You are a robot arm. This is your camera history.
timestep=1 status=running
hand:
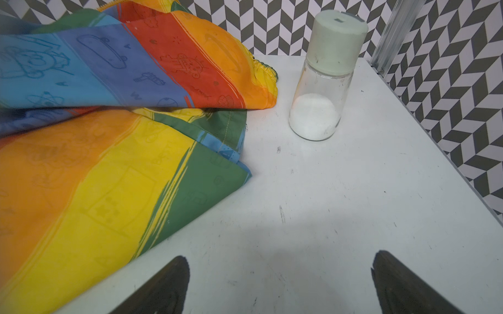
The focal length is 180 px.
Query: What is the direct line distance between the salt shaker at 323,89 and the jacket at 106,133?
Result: Roughly 21.2 cm in a straight line.
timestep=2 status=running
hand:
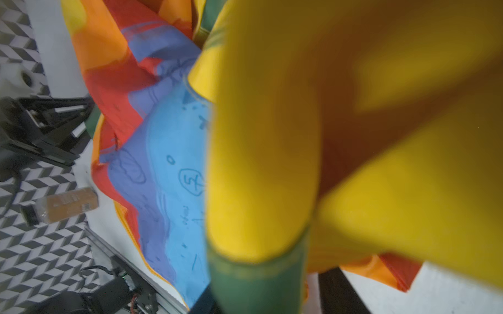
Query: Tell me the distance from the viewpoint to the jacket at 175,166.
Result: The camera is 9.8 cm from the jacket at 175,166.
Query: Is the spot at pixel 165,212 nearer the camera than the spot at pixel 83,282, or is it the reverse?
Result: Looks like the spot at pixel 165,212.
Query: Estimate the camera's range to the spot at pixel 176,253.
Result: Its depth is about 13.7 cm.
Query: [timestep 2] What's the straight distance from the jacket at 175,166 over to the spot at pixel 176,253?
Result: Roughly 7.4 cm in a straight line.
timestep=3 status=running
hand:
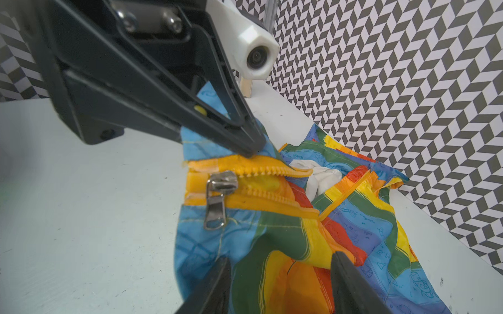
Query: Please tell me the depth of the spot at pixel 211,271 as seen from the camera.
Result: 7.9 cm, roughly.
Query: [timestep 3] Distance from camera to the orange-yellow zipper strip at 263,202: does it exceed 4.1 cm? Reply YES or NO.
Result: YES
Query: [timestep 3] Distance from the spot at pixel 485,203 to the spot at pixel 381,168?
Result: Around 23.2 cm.
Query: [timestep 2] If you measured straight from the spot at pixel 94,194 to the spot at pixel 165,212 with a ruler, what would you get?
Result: That's roughly 53.1 cm.
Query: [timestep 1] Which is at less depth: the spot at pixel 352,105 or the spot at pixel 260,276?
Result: Looks like the spot at pixel 260,276.
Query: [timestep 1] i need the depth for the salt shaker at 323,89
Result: I'd say 18.4 cm.
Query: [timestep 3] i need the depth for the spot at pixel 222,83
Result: Roughly 10.9 cm.
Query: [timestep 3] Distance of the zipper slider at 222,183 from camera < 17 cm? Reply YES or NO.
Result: YES
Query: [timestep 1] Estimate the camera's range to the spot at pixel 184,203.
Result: The camera is 16.7 cm from the spot at pixel 184,203.
